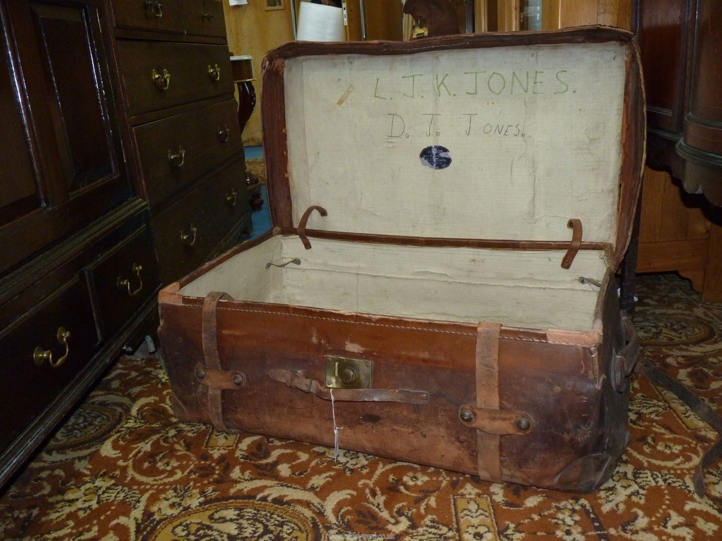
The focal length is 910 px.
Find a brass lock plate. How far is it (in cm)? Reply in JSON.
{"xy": [347, 372], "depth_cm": 131.8}
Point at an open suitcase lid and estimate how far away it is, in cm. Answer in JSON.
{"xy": [459, 136], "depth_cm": 160.8}
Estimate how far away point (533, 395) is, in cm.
123.7
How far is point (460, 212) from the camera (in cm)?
166.2
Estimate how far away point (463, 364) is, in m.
1.261
